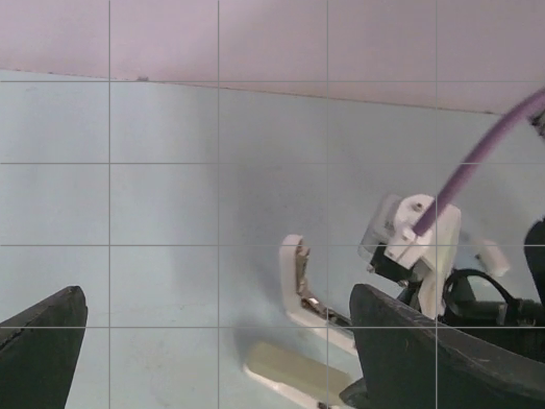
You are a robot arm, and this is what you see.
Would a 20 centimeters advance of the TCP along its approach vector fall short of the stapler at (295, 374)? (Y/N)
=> N.
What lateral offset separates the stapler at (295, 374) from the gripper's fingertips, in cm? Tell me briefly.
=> 7.1 centimeters right, more or less.
